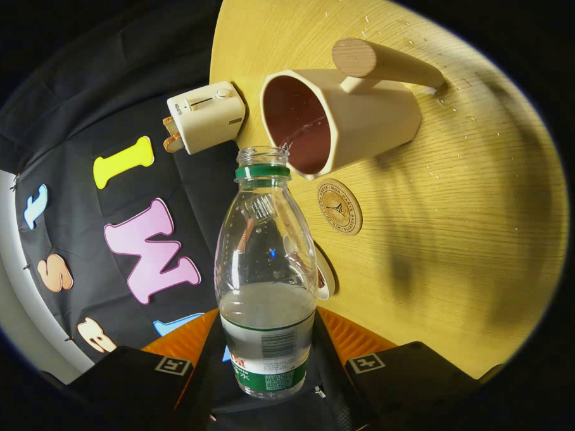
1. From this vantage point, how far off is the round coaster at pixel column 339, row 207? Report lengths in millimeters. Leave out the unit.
351
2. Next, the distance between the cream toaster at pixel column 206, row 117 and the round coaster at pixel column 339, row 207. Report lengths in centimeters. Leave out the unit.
35.5
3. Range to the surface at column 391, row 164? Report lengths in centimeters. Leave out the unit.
24.3
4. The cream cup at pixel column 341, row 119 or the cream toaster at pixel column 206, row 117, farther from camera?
cream toaster
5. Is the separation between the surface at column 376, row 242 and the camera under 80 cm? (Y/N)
Y.
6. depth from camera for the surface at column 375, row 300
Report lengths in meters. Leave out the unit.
0.364
